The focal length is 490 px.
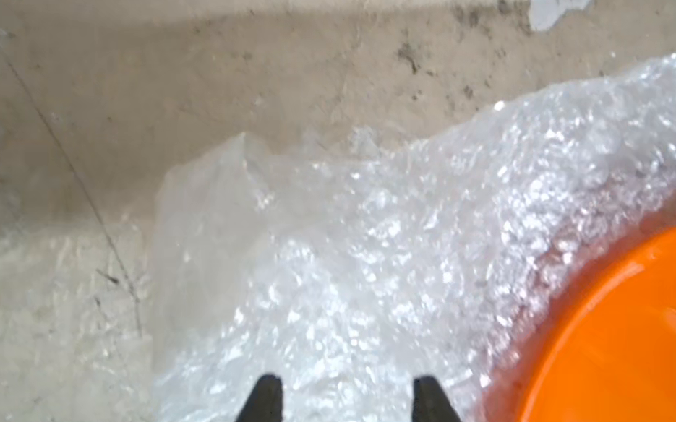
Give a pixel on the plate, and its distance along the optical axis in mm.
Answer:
[653, 403], 227 mm

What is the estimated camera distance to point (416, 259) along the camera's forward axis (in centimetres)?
17.1

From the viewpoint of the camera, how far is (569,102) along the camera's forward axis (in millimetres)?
175

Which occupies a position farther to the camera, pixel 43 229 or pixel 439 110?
pixel 439 110

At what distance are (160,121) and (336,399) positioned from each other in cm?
10.4

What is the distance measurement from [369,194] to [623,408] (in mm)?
154

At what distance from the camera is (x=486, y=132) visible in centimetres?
16.6

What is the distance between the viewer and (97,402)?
147mm

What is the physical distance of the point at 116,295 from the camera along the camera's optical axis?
140mm

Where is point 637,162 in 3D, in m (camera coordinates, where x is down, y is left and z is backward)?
(-0.019, -0.122, -0.195)

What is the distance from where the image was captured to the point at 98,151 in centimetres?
12.7

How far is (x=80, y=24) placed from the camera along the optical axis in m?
0.115

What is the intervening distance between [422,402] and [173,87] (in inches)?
3.66

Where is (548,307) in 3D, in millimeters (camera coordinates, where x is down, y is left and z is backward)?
(34, -83, -198)

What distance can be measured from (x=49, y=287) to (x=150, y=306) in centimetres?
2.6

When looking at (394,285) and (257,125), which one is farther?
(394,285)

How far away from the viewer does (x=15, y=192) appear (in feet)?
0.404

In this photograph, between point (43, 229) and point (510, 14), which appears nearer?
point (43, 229)
